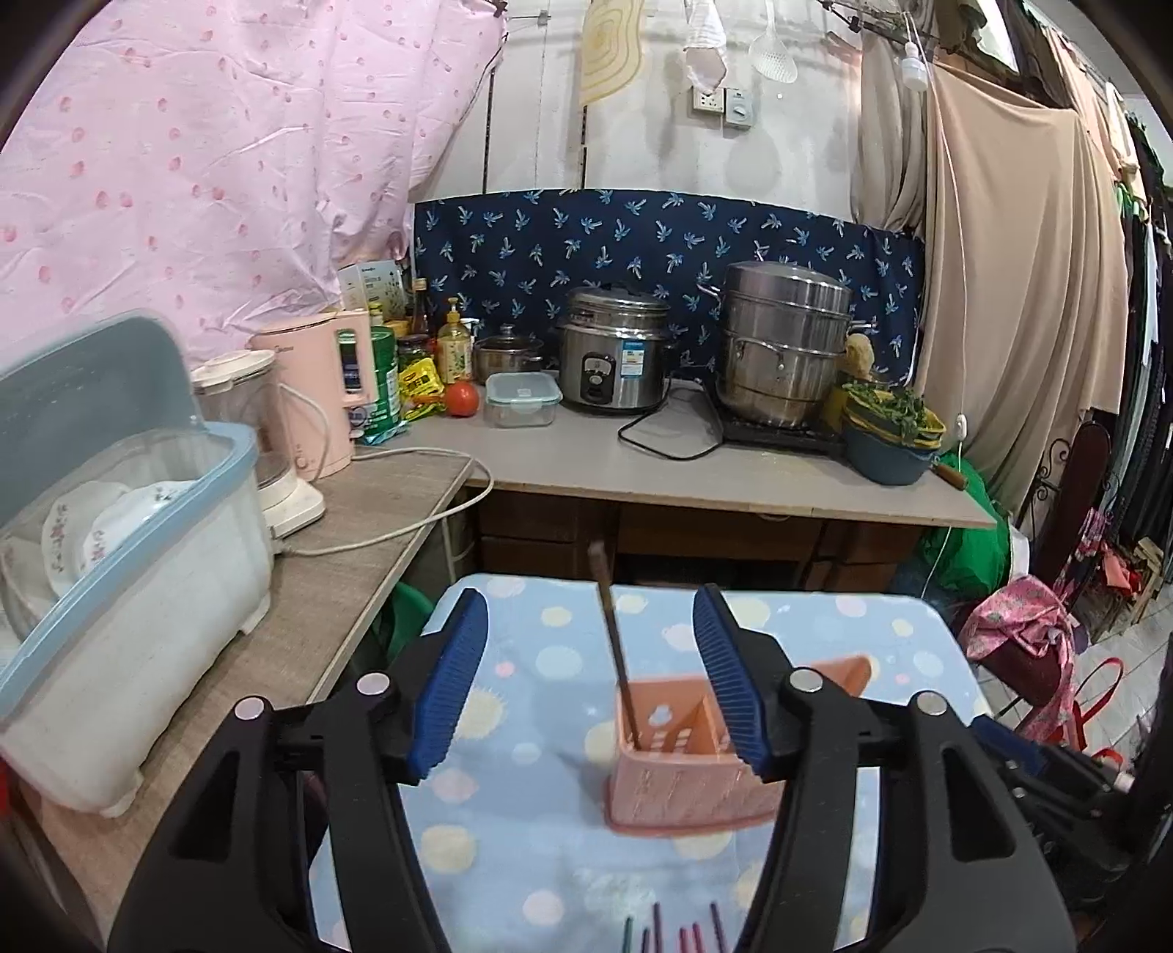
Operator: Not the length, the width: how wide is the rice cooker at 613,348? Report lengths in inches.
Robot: 9.2 in.
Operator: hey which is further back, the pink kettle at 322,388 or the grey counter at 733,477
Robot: The grey counter.
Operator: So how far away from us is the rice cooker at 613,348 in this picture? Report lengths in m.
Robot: 0.901 m.
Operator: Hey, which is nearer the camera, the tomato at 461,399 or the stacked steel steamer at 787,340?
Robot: The stacked steel steamer.
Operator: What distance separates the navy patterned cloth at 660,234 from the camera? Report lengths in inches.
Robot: 40.4 in.
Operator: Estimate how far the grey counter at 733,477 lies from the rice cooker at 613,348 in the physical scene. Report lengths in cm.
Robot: 36.0 cm.
